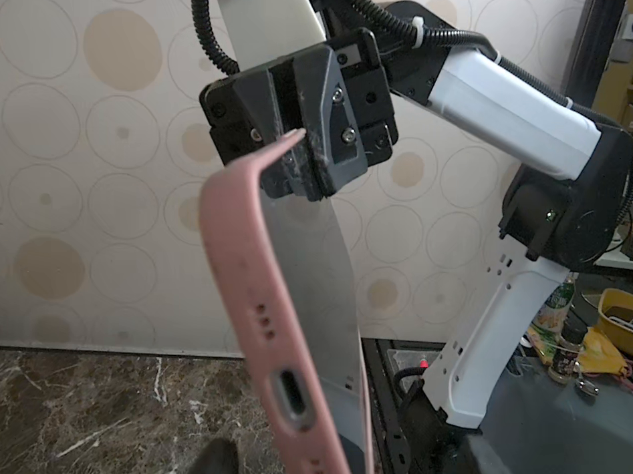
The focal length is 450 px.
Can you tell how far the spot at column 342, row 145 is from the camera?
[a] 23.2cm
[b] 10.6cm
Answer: a
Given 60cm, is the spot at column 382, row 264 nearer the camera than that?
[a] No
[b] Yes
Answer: a
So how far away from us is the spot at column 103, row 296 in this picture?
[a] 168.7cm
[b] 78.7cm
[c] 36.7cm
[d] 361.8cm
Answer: b
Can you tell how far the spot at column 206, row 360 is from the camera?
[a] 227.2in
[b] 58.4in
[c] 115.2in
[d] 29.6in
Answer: d
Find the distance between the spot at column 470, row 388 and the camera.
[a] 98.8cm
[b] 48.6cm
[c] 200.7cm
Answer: b
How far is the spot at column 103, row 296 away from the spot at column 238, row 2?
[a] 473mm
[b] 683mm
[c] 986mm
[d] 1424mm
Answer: b
